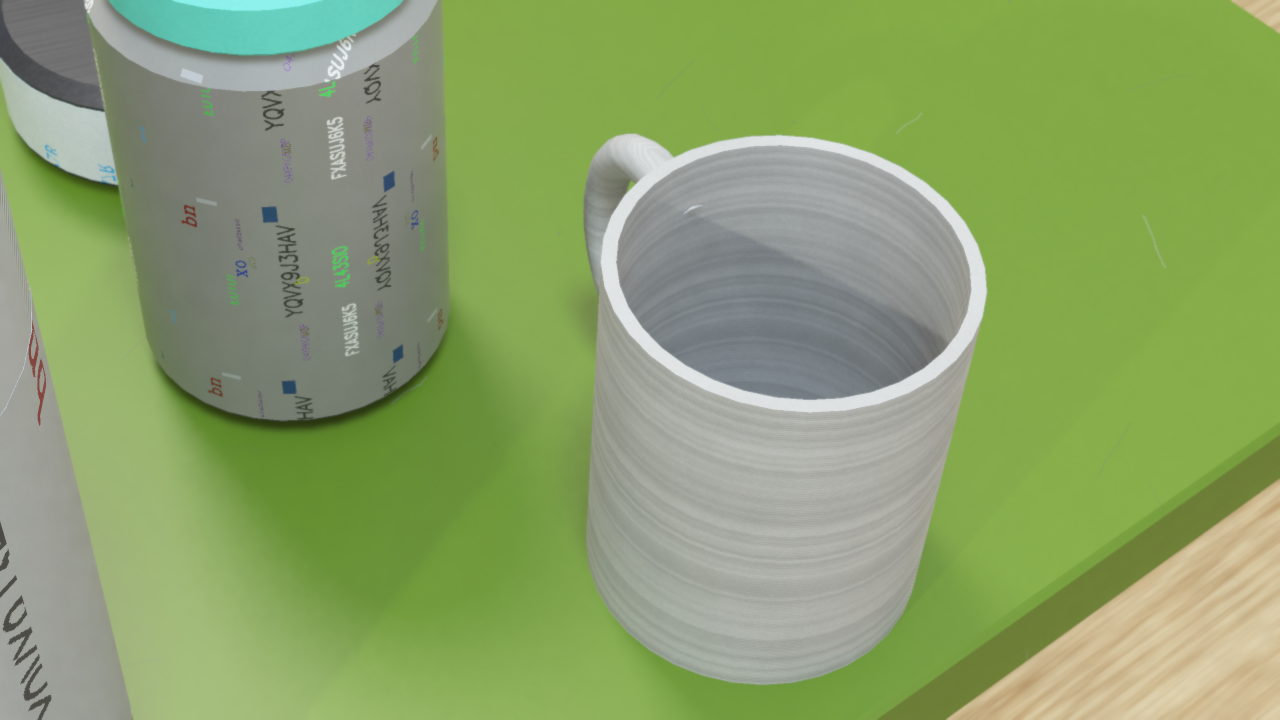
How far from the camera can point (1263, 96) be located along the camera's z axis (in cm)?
60.0

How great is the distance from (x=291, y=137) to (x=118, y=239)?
129 mm

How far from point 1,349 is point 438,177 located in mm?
190

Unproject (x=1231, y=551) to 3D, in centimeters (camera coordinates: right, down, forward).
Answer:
(43.7, 14.1, 153.0)

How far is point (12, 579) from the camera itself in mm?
315

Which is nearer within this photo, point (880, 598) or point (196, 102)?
point (196, 102)

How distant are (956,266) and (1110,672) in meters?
1.09

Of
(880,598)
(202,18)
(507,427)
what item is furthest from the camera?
(507,427)

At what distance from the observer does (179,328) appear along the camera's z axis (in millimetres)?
479

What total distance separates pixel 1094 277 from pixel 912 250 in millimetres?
123

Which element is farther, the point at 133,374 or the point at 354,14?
the point at 133,374

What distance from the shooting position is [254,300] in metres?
0.46

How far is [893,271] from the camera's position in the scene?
17.70 inches

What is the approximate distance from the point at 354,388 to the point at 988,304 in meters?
0.17

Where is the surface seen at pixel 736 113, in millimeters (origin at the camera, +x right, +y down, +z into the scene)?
(27, -69, 583)

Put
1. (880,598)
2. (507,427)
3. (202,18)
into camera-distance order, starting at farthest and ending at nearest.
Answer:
(507,427), (880,598), (202,18)

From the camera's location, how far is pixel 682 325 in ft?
1.54

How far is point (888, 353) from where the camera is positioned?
1.528 ft

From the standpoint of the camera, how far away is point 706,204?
445mm

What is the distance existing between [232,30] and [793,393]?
0.533ft

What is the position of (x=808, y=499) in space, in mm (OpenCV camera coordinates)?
(33, 27, 408)

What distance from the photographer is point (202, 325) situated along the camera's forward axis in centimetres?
47.3
